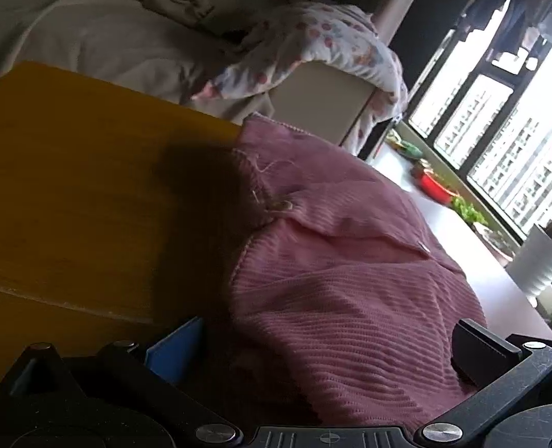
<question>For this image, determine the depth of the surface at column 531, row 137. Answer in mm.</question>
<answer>2298 mm.</answer>
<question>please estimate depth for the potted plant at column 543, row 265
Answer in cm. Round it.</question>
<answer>160 cm.</answer>
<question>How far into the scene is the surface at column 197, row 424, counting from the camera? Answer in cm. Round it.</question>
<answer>7 cm.</answer>
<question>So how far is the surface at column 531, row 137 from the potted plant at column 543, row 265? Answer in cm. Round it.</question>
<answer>120 cm.</answer>
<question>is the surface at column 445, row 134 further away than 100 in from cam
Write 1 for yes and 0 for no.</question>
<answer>1</answer>
